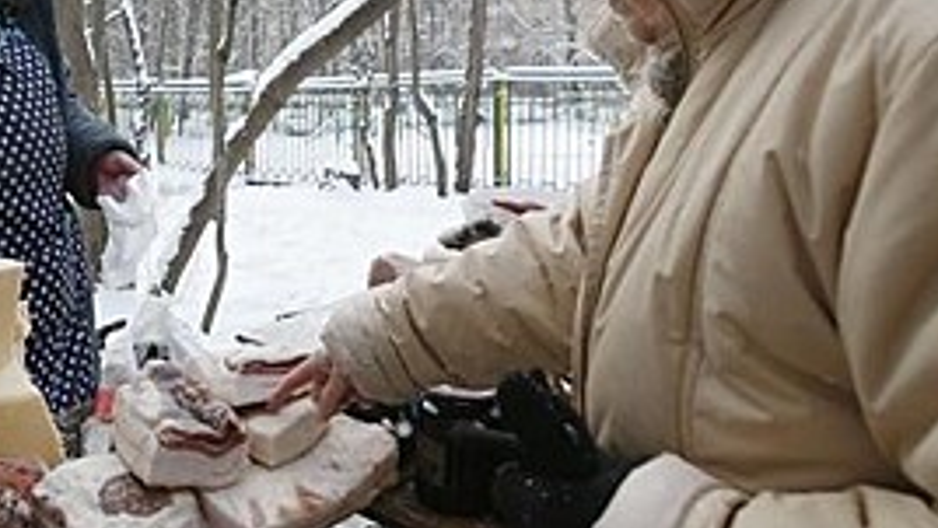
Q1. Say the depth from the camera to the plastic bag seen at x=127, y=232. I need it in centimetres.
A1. 195.9 cm

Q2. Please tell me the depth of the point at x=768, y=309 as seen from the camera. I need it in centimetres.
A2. 84.8 cm

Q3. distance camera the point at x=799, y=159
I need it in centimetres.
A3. 83.5 cm

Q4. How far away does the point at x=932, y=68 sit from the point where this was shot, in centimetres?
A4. 75.8 cm

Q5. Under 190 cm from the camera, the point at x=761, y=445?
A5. Yes

